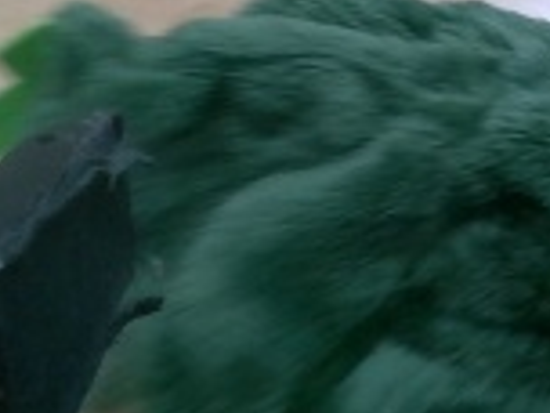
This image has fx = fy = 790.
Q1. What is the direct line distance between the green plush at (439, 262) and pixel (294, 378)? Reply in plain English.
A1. Measured in 3D, the distance from the green plush at (439, 262) to pixel (294, 378) is 0.026 meters.

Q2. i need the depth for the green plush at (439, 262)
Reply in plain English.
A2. The estimated depth of the green plush at (439, 262) from the camera is 0.113 meters.

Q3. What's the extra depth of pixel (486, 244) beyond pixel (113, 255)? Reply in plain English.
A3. Seen from the camera, pixel (486, 244) lies further off than pixel (113, 255) by about 0.020 meters.

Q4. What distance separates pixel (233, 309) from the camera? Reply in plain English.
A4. From where the picture was taken, pixel (233, 309) is about 0.114 meters away.

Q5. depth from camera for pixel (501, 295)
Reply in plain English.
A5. From the lens, pixel (501, 295) is about 0.110 meters away.

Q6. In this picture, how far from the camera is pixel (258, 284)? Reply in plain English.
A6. The z-distance from the camera to pixel (258, 284) is 0.114 meters.

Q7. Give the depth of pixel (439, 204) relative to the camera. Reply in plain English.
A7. Looking through the camera, pixel (439, 204) is about 0.114 meters away.

